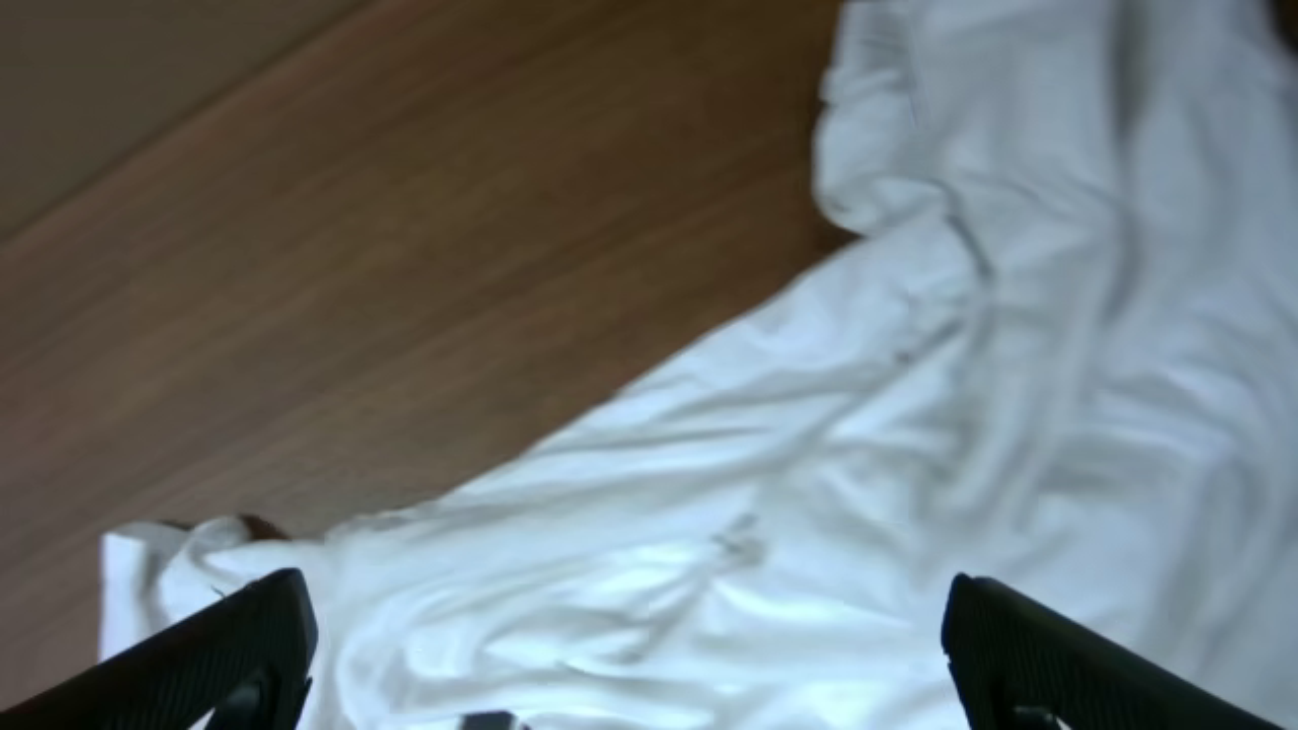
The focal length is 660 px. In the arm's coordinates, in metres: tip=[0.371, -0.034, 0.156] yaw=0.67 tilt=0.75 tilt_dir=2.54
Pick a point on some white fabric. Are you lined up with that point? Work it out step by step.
White fabric: at (998, 406)
Going straight down, the gripper lands at: (763, 574)
Gap right in the image ≈ 0.089 m
Gap up in the image ≈ 0.059 m
Image right, in the arm's axes = (cos(yaw), sin(yaw)) = (cos(0.67), sin(0.67)) = (0.784, 0.621)
Image up, in the arm's axes = (-sin(yaw), cos(yaw)) = (-0.621, 0.784)
Move = gap right × image right + gap up × image up = 0.089 × (0.784, 0.621) + 0.059 × (-0.621, 0.784) = (0.033, 0.102) m
New position = tip + move = (0.371, -0.034) + (0.033, 0.102) = (0.404, 0.068) m
Length of the move = √(0.033² + 0.102²) = 0.107 m
Lined up (within 0.02 m)? 0.107 ≥ 0.02, so no
